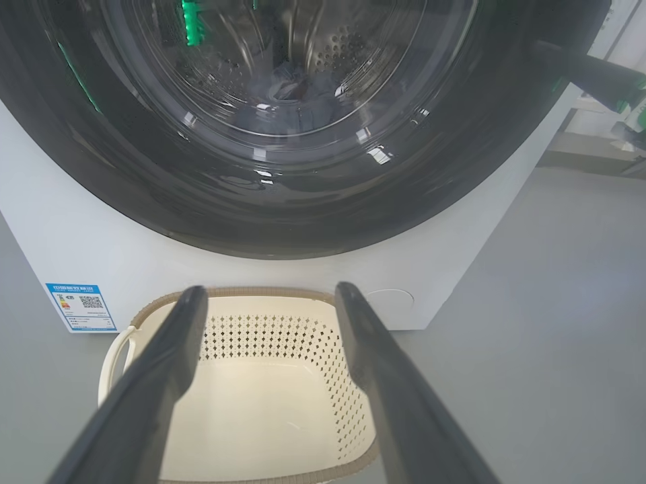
<question>Could you estimate how far the surface at (x=194, y=265) is from the camera?</question>
<answer>39.7 centimeters</answer>
<question>Give an estimate of the distance between the surface at (x=17, y=384) and the surface at (x=609, y=302).</question>
<answer>109.5 centimeters</answer>
<question>Tell me the distance from the viewpoint to the label. If something is missing from the image, reply 'none'.</question>
<answer>41.8 centimeters</answer>
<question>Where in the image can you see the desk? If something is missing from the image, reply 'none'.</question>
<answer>none</answer>
<question>Locate the drum and estimate the distance from the camera (centimeters). If something is missing from the image, reply 'none'.</question>
<answer>(x=334, y=46), 29.5 centimeters</answer>
